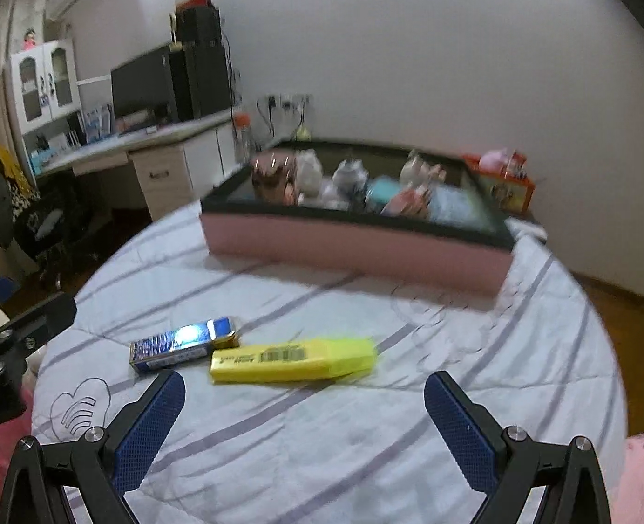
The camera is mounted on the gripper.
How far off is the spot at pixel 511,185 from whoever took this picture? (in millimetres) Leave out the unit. 1002
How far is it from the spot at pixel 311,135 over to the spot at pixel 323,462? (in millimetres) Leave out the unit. 1403
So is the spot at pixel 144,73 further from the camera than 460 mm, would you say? Yes
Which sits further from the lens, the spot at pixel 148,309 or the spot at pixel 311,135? spot at pixel 311,135
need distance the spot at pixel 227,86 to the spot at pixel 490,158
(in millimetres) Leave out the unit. 1232
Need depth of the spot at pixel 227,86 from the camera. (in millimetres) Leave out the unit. 1152
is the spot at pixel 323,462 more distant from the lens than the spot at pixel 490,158 No
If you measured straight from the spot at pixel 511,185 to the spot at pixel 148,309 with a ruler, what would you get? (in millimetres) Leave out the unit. 1301
